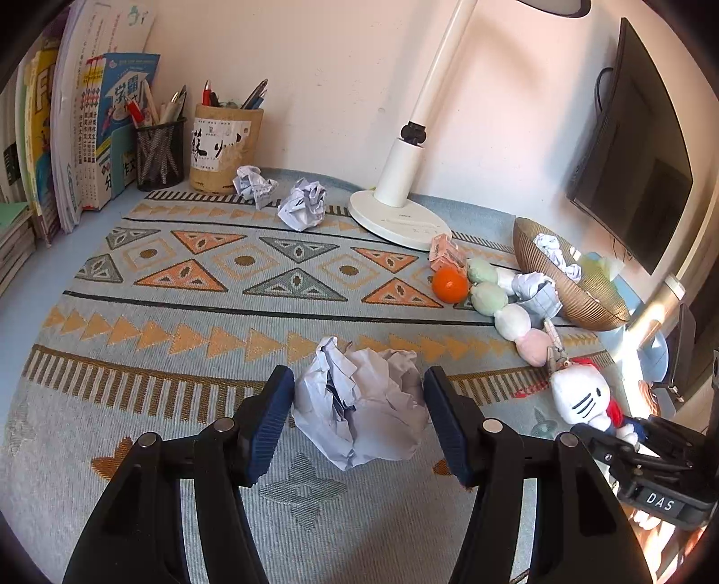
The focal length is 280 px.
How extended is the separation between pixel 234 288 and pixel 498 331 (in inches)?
9.79

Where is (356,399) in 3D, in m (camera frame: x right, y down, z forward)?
(0.000, 0.038, 0.101)

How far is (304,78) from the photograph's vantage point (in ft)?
0.99

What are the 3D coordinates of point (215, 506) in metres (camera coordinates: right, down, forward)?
(-0.032, 0.047, 0.043)

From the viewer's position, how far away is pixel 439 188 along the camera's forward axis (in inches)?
18.37

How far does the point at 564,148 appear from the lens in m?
0.41

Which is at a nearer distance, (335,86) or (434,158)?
(335,86)

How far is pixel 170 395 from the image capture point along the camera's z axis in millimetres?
126

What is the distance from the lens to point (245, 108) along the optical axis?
0.874 ft

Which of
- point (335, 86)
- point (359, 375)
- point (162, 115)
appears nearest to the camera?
point (359, 375)

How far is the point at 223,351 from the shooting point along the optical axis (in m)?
0.16

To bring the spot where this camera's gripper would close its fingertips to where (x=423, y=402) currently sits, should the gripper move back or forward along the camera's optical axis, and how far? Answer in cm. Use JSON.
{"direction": "back", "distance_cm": 2.0}

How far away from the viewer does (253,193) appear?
302 mm

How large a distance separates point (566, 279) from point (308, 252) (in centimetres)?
30.7

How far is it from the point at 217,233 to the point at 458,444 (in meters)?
0.27

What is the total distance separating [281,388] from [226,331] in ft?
0.32

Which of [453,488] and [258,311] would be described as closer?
[453,488]

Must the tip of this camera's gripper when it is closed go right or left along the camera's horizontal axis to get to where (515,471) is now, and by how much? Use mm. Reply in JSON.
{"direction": "right", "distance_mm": 41}

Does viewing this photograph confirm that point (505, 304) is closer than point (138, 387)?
No

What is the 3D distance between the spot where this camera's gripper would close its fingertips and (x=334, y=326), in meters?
0.08

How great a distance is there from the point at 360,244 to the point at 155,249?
0.22m

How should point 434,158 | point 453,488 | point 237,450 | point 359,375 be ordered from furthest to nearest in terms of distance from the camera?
point 434,158, point 453,488, point 359,375, point 237,450

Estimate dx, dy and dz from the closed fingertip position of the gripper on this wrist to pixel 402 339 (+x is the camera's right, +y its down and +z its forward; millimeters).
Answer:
(36, -4, 85)

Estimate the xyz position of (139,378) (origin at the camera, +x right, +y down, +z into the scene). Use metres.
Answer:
(-0.131, 0.047, 0.124)

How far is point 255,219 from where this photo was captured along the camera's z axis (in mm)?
291

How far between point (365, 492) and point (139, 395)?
138 mm

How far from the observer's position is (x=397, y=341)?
21.2 centimetres
